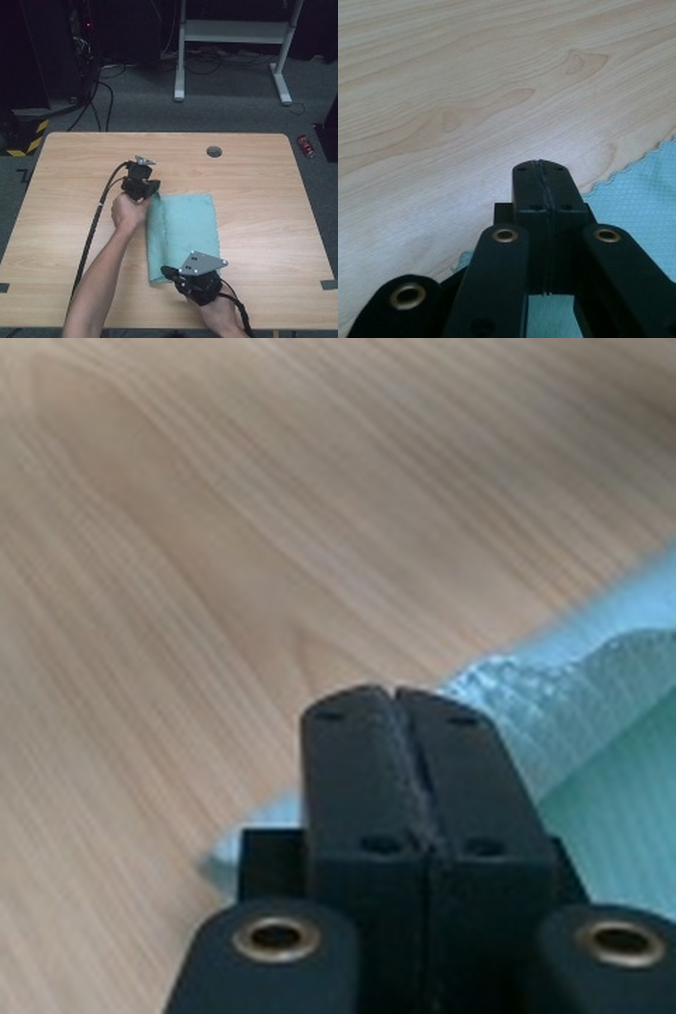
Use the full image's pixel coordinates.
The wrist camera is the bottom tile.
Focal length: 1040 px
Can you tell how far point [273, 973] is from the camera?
6.9 centimeters
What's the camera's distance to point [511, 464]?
24.2 centimeters
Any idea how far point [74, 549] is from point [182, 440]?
4.5 centimeters
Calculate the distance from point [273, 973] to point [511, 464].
19.1 centimeters
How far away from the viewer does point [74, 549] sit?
22.4 centimeters
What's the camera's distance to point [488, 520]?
22.8 centimeters
